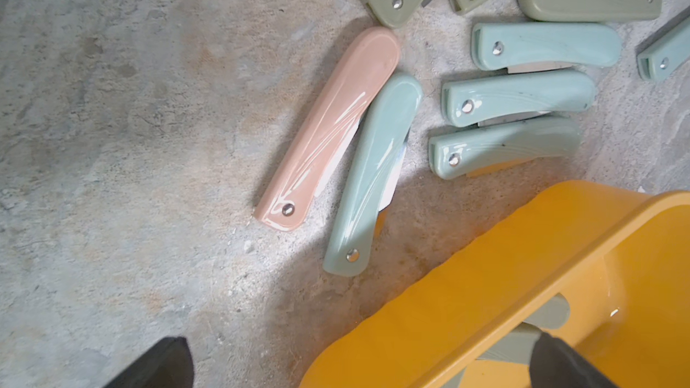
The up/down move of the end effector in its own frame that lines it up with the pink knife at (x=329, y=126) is 2.1 cm up.
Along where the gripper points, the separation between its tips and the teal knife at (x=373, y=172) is 8.6 cm.
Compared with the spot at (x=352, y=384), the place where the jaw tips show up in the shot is higher.
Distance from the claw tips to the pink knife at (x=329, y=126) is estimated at 8.7 cm.
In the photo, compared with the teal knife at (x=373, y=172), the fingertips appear lower.
